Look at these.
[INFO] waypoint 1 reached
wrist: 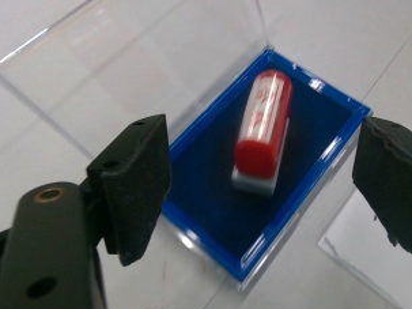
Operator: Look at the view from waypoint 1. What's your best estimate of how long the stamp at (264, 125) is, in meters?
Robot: 0.065 m.
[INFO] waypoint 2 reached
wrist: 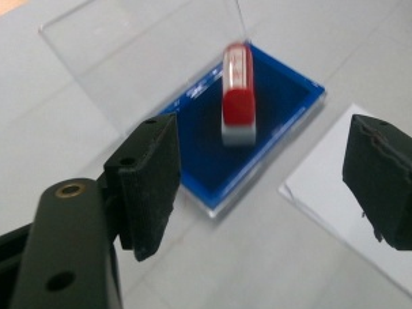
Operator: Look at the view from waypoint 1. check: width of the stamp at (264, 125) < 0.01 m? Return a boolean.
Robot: False
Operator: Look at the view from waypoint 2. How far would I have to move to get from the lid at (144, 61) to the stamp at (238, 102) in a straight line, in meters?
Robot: Around 0.107 m, point to point.
